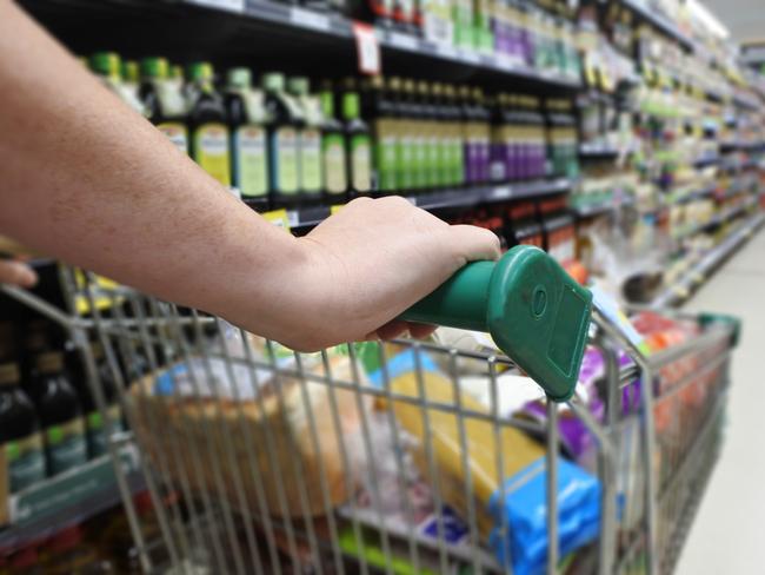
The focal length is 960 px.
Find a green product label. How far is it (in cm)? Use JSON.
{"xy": [251, 160], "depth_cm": 150.4}
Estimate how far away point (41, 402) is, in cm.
162.0
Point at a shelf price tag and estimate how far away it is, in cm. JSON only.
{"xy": [367, 48], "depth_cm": 167.6}
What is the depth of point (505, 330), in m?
0.778
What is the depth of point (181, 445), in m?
1.329
